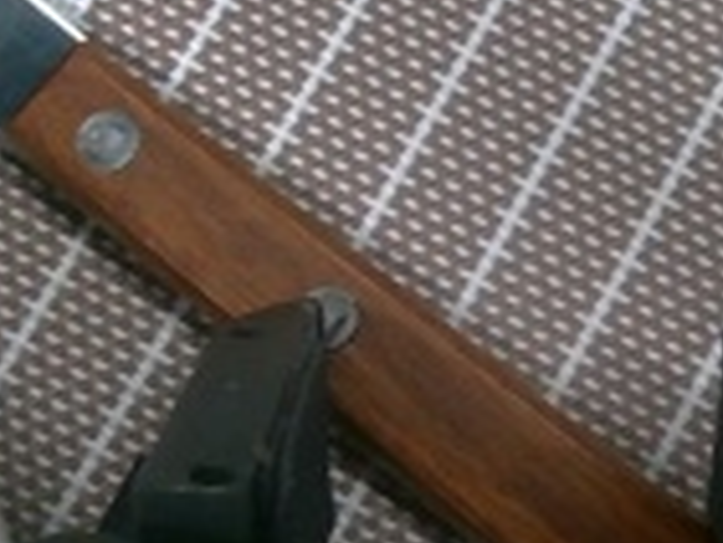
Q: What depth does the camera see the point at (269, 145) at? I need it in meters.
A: 0.120 m.
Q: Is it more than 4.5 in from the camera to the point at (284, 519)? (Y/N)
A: N.
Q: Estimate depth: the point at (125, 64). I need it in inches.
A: 4.8 in.
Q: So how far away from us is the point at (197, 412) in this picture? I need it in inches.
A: 3.1 in.
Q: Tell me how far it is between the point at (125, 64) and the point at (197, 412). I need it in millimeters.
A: 56 mm.
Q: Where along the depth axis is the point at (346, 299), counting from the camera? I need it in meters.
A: 0.109 m.
